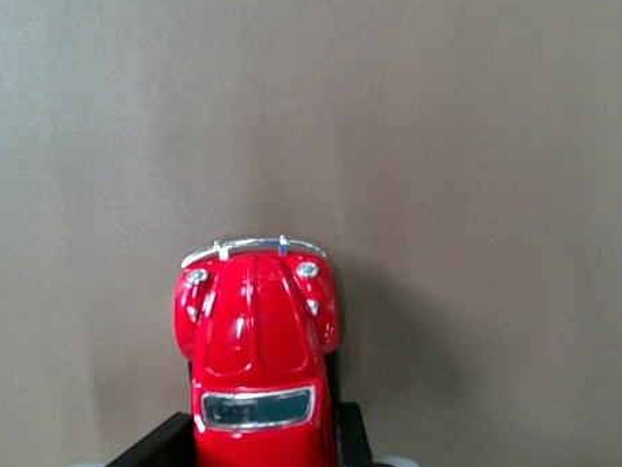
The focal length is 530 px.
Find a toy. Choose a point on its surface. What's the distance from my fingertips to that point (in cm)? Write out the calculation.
Where the fingertips would meet: pixel (261, 430), depth ≈ 16.4 cm
Toy: pixel (255, 400), depth ≈ 13.5 cm
Forward = object depth - fingertip depth = 13.5 - 16.4 = -2.9 cm
Right of the fingertips ≈ 0.0 cm
Down from the fingertips ≈ -1.9 cm
Distance = √(forward² + right² + down²) = √((-2.9)² + 0.0² + (-1.9)²) = 3.5 cm
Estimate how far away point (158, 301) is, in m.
0.165
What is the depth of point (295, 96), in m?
0.159
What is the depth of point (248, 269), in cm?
14.4
